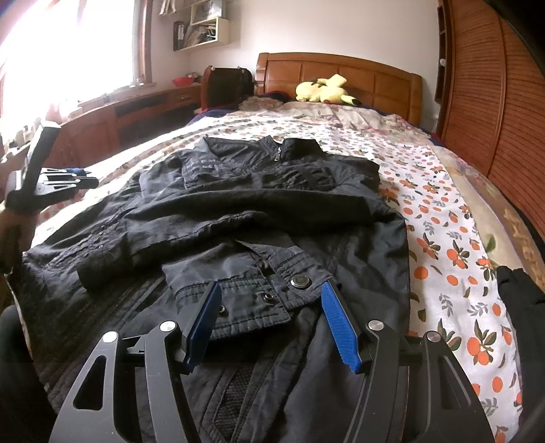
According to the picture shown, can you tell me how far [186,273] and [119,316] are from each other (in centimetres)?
9.0

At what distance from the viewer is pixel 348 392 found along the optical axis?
0.102 meters

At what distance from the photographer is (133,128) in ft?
3.610

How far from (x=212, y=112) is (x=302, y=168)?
3.498ft

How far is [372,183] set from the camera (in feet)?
1.084

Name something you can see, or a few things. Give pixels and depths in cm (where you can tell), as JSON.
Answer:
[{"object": "wooden headboard", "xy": [381, 85], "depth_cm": 125.6}, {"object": "wooden cabinet", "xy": [135, 112], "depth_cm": 106.3}, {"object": "slatted wooden wardrobe", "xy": [483, 85]}, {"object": "yellow plush toy", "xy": [324, 89], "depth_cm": 132.4}, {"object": "black jacket", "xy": [237, 204], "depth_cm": 25.7}, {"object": "white wall shelf", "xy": [204, 30]}]

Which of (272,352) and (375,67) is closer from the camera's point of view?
(272,352)

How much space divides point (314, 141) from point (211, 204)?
399 mm

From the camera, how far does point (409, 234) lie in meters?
0.279

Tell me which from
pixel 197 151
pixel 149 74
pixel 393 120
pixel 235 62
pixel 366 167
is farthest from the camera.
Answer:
pixel 235 62

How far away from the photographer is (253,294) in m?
0.162

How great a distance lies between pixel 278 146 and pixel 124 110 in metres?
1.235

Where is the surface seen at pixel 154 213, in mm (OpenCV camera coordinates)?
(-166, -25, 260)

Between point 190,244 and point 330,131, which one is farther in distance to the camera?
point 330,131

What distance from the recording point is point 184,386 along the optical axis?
0.351 feet

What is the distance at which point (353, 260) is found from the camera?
22.4 cm

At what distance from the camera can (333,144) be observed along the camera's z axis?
0.641 meters

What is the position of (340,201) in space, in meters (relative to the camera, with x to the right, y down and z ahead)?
(0.089, -0.039, 0.264)
